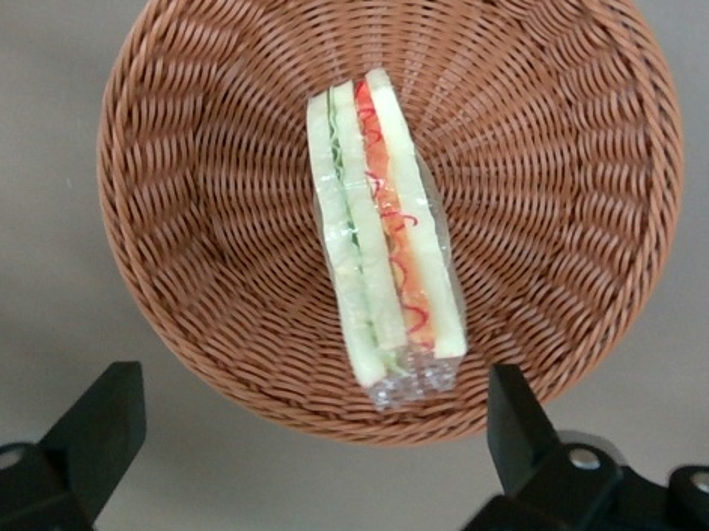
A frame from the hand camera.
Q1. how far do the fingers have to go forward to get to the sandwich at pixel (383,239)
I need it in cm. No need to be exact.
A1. around 9 cm

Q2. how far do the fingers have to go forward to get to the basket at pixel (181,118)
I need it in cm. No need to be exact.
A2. around 17 cm

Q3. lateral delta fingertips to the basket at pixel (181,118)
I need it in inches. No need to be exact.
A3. 3 in left

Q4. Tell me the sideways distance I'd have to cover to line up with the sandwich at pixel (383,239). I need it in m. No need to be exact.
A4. 0.02 m right

